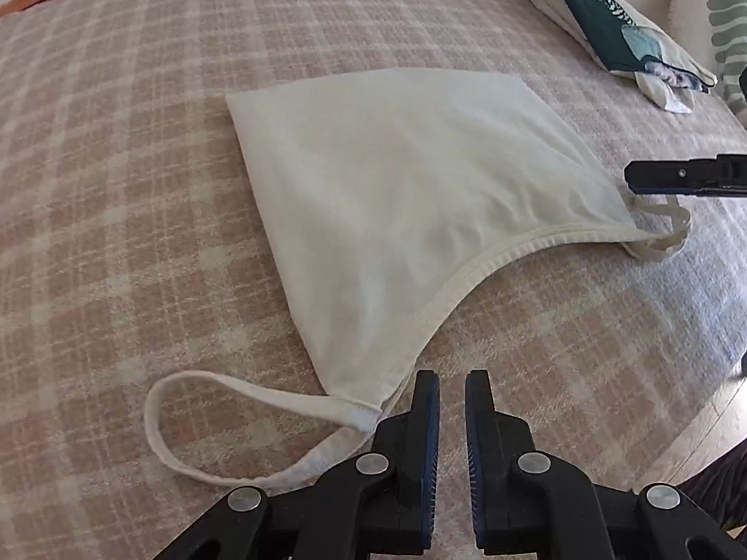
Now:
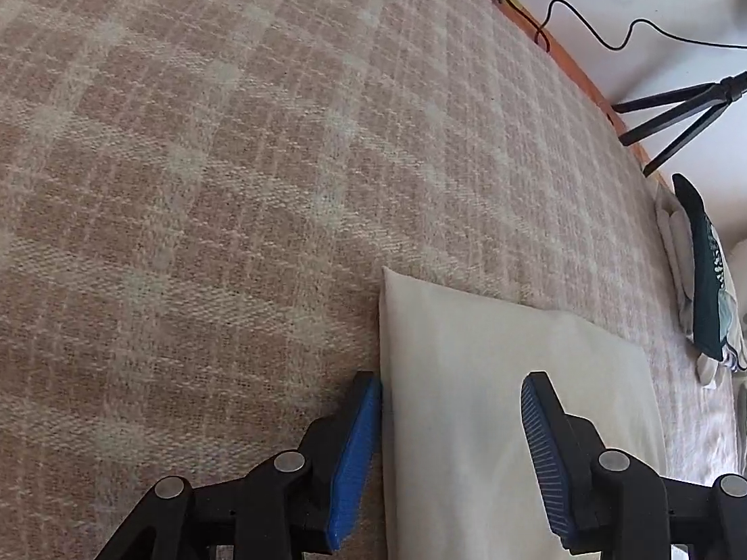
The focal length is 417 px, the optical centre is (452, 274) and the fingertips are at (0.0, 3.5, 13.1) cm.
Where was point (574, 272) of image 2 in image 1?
[408, 53]
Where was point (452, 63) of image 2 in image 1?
[259, 1]
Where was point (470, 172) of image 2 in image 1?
[286, 41]
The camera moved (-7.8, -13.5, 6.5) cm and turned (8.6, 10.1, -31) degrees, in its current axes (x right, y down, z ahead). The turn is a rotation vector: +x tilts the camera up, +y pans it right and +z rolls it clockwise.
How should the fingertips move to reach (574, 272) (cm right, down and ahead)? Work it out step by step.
In image 1: (408, 53)
Lens distortion: too large to triangulate
Depth: about 24.8 cm
Right of the camera: about 7.5 cm
Down from the camera: about -0.1 cm
From the fingertips = (right, down, depth) - fingertips = (7.5, -0.1, 24.8) - (0.0, 3.5, 13.1) = (7.5, -3.6, 11.7) cm
Would closing now pinch that exact spot? no
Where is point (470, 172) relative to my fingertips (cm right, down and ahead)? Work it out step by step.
In image 1: (286, 41)
Lens distortion: too large to triangulate
Depth: about 19.7 cm
Right of the camera = (x - centre x) * depth / focal length = (470 - 452) * 19.7 / 417 = 0.9 cm
Down from the camera = (y - centre y) * depth / focal length = (172 - 274) * 19.7 / 417 = -4.8 cm
From the fingertips = (right, down, depth) - fingertips = (0.9, -4.8, 19.7) - (0.0, 3.5, 13.1) = (0.9, -8.3, 6.6) cm
Would closing now pinch that exact spot? no
